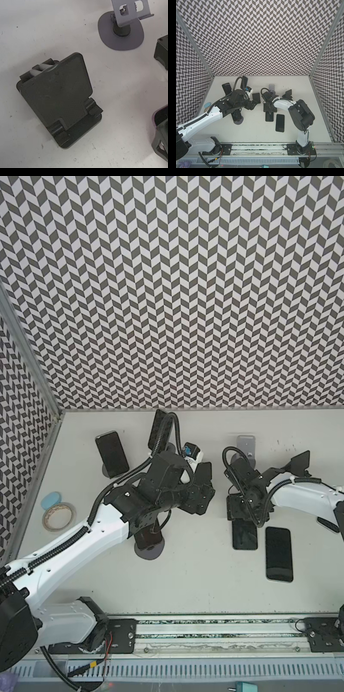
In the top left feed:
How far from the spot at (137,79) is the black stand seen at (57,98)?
Around 151mm

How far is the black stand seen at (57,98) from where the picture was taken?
Around 236mm

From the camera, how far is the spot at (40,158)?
Around 282mm

